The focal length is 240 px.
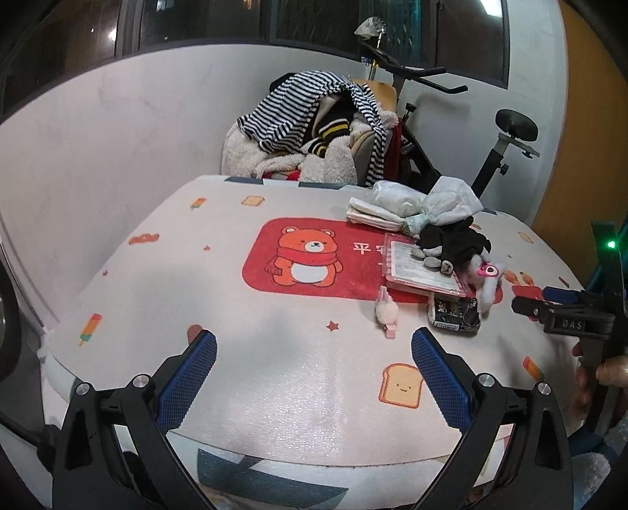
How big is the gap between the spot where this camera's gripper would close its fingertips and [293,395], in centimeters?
9.4

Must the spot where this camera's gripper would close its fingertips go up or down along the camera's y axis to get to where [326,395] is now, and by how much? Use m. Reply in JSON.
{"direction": "down", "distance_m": 0.079}

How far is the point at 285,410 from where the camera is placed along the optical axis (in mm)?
169

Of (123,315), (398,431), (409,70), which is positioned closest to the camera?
(398,431)

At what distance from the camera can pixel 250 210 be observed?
0.431 m

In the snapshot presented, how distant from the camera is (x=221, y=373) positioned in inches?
7.50

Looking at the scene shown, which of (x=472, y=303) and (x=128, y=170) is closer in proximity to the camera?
(x=472, y=303)

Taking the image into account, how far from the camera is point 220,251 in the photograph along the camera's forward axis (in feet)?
1.085

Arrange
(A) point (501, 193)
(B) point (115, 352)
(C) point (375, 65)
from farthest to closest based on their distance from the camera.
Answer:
(C) point (375, 65) > (A) point (501, 193) > (B) point (115, 352)

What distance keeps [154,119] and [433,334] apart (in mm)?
1054

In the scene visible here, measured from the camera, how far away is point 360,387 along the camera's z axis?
0.188 m

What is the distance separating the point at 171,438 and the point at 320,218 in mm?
380

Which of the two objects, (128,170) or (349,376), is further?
(128,170)

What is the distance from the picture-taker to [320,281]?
29.1cm

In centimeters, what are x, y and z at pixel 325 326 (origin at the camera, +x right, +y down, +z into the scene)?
(1.4, 6.7, 23.9)

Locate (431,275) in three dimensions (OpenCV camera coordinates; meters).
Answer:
(0.143, 0.017, 0.264)

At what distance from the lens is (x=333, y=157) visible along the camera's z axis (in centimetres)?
65.1

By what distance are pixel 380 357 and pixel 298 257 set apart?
0.567 feet

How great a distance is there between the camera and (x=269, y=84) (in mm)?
889

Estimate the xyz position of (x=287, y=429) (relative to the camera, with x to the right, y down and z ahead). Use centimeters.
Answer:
(-2.0, 13.3, 15.6)

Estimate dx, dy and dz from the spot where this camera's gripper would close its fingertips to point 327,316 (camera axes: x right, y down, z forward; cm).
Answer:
(1.6, 2.4, 12.0)

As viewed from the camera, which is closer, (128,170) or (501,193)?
(128,170)

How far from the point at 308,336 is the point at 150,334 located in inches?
6.83

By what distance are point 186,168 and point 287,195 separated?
653 millimetres

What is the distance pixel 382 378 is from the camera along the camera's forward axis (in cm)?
19.3

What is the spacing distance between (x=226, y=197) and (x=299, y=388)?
40.4 cm

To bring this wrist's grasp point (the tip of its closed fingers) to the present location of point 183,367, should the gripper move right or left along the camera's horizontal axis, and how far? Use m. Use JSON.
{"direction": "left", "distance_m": 0.048}
